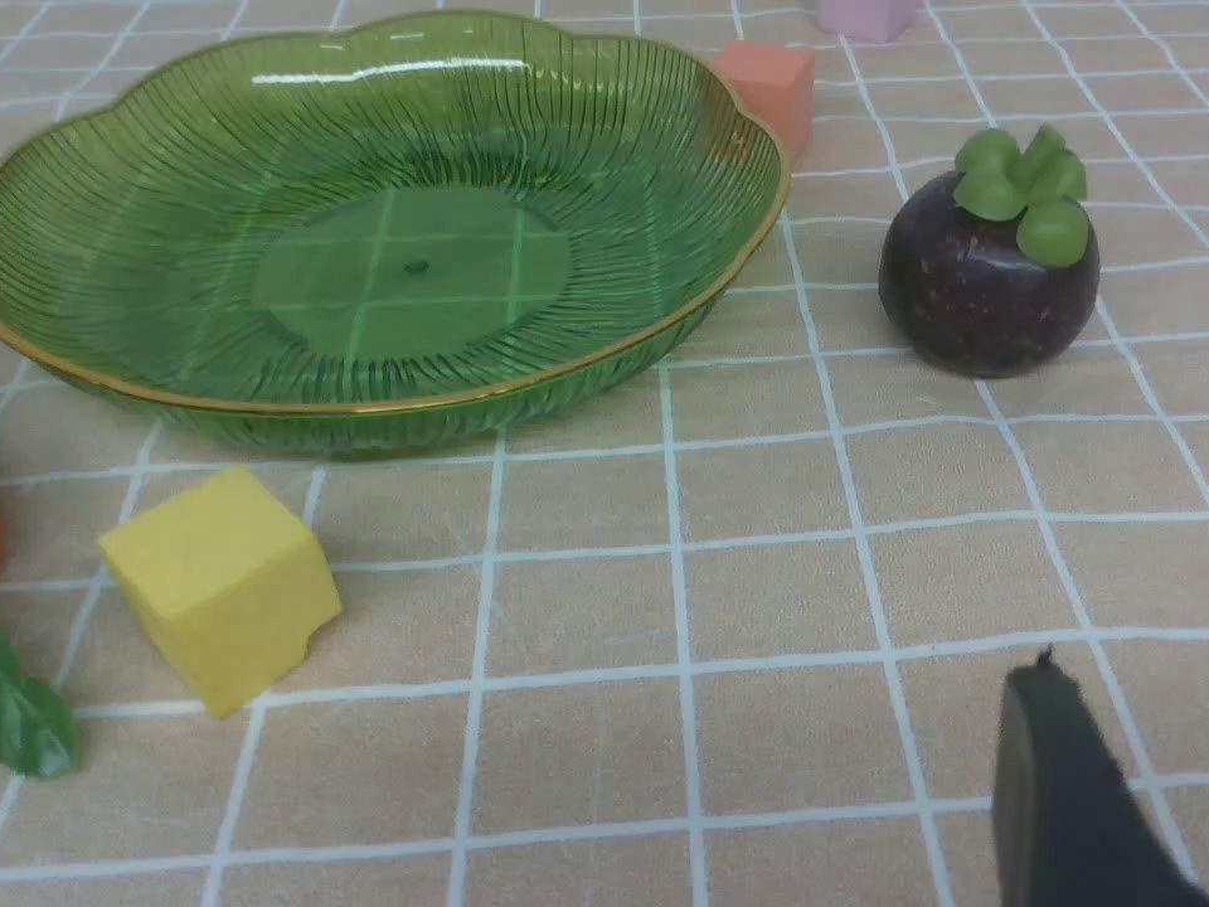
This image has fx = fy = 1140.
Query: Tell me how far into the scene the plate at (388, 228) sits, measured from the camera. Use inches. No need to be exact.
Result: 16 inches.
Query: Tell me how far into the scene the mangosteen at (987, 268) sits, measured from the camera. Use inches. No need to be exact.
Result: 12 inches.
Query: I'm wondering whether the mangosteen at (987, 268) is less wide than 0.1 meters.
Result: Yes.
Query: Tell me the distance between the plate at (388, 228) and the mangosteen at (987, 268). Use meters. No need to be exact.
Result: 0.22 meters.
